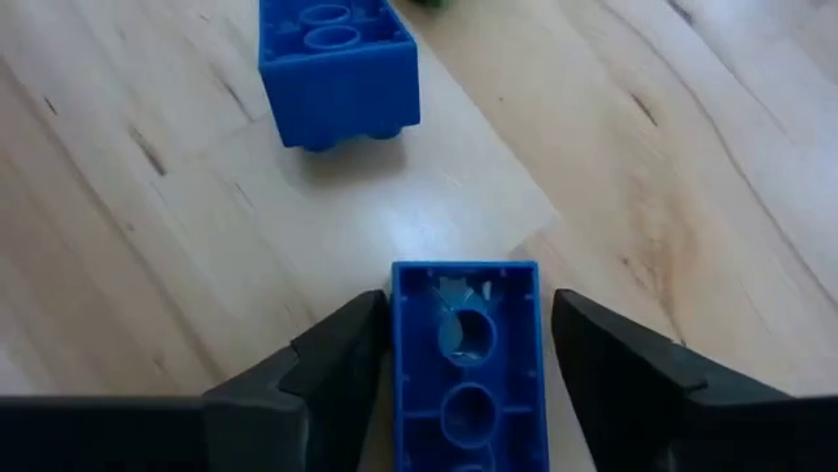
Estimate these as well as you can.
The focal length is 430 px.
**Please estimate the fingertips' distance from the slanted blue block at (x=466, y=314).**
about 1.4 cm

